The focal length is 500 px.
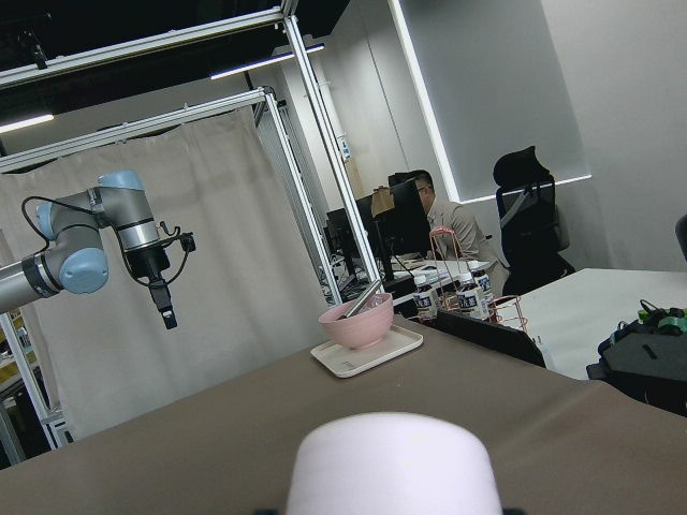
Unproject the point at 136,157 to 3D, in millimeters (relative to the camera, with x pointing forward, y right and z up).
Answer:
(1890, -792, 376)

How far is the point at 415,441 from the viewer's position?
127 mm

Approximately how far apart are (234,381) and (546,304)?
90.3 centimetres

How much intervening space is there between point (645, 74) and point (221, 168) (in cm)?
221.5

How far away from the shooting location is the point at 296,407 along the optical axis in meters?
0.998

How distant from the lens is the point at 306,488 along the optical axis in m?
0.130

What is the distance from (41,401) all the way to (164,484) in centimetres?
126.8

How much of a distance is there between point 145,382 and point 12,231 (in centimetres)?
72.8

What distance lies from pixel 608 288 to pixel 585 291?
2.41 inches

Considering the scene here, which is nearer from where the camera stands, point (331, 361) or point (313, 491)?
point (313, 491)

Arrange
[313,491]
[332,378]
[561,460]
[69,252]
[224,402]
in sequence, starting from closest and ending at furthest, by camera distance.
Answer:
[313,491], [561,460], [69,252], [332,378], [224,402]

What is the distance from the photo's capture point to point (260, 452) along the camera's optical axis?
0.847 metres

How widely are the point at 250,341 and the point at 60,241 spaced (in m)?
1.206

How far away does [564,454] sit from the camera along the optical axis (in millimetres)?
569

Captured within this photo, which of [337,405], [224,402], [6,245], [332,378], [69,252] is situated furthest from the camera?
[6,245]

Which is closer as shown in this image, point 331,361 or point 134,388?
point 331,361

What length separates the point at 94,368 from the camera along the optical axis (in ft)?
6.021

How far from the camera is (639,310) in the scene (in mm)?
1139

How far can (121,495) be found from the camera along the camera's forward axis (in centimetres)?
86.1

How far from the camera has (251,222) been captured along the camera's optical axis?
200.8cm

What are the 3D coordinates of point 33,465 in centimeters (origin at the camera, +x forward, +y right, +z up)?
(118.9, -74.9, -50.4)

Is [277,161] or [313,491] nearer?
[313,491]

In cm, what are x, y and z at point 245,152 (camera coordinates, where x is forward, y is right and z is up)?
(199.1, -39.9, 41.4)
